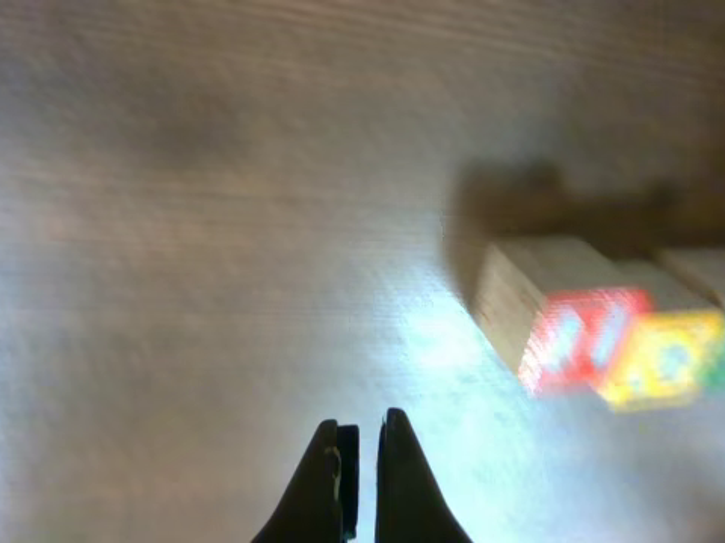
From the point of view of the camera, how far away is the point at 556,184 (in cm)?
13.3

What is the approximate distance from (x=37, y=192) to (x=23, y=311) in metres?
0.032

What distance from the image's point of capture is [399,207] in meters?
0.125

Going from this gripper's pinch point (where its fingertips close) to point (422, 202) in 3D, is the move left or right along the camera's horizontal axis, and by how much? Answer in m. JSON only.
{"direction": "right", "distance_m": 0.019}

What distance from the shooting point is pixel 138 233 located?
113 mm

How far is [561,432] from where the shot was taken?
0.618 feet

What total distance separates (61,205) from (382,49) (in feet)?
0.258

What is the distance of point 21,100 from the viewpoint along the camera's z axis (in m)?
0.095

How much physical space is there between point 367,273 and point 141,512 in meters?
0.113

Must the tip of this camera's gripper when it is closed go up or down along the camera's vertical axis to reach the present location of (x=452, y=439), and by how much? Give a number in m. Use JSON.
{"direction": "down", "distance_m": 0.026}

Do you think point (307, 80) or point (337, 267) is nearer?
point (307, 80)

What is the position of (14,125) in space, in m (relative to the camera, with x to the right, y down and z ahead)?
(-0.071, -0.030, 0.097)

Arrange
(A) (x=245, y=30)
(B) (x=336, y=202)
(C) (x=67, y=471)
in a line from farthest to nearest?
(C) (x=67, y=471) → (B) (x=336, y=202) → (A) (x=245, y=30)

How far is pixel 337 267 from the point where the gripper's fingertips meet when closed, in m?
0.050

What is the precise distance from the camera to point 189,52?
9.8 centimetres

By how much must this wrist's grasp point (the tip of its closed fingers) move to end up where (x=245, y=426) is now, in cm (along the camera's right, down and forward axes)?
(-3.3, 1.4, 5.6)

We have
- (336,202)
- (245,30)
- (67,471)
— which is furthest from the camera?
(67,471)

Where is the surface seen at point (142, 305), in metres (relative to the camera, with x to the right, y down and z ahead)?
(-0.056, 0.009, 0.123)

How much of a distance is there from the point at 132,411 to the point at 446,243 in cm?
10.1

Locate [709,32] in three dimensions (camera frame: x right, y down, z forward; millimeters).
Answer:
(85, -59, 121)

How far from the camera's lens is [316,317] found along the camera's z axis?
0.137 m

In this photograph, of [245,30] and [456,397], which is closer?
[245,30]

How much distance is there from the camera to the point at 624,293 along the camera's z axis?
0.129 meters

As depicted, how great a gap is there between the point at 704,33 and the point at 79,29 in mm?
141

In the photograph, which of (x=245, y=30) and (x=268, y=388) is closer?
(x=245, y=30)

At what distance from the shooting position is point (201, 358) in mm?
135

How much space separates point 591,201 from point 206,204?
0.339ft
